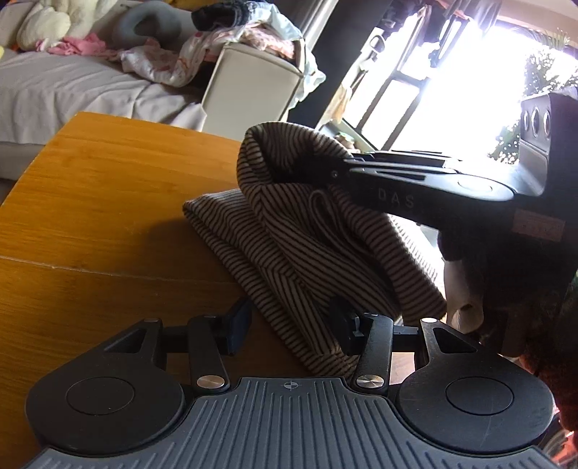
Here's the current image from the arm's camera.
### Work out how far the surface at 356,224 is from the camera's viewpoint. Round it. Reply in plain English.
Looking through the camera, the surface at 356,224 is about 15cm away.

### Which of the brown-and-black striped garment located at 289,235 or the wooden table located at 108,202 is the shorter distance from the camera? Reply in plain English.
Of the brown-and-black striped garment located at 289,235 and the wooden table located at 108,202, the shallower in depth is the brown-and-black striped garment.

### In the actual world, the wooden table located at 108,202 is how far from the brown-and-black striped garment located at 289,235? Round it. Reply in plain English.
A string stretched from the wooden table located at 108,202 to the brown-and-black striped garment located at 289,235 would measure 15cm.

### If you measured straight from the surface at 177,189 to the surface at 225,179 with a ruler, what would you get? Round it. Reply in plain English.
distance from the surface at 177,189 to the surface at 225,179 is roughly 6cm

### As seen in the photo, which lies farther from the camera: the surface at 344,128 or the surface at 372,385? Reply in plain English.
Given the surface at 344,128 and the surface at 372,385, the farther one from the lens is the surface at 344,128.

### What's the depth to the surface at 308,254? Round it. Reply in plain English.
The z-distance from the camera to the surface at 308,254 is 15cm.

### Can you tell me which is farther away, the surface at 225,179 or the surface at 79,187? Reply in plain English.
Comparing the surface at 79,187 and the surface at 225,179, the more distant object is the surface at 225,179.

